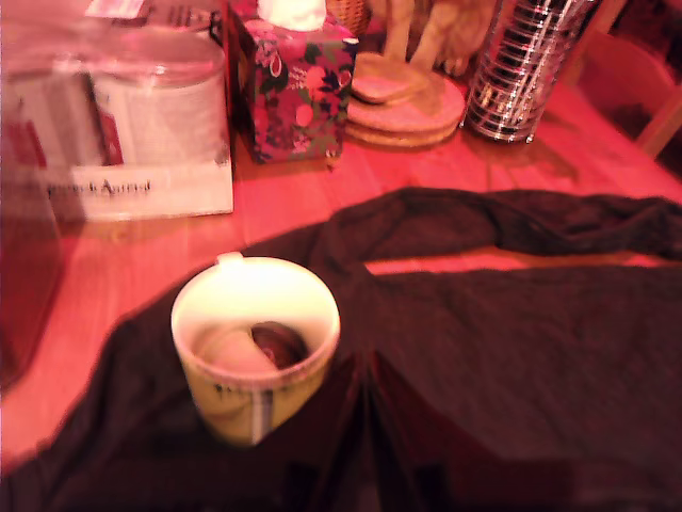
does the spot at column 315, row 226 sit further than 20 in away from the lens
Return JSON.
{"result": false}

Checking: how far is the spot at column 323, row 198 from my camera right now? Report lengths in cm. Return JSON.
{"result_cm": 46.1}

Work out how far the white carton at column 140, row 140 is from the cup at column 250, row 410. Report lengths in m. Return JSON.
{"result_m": 0.236}

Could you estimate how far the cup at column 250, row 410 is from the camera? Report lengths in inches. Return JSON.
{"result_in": 9.2}

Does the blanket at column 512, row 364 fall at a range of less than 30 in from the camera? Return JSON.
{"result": true}

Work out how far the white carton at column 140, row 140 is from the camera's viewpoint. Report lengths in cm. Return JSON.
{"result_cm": 36.5}

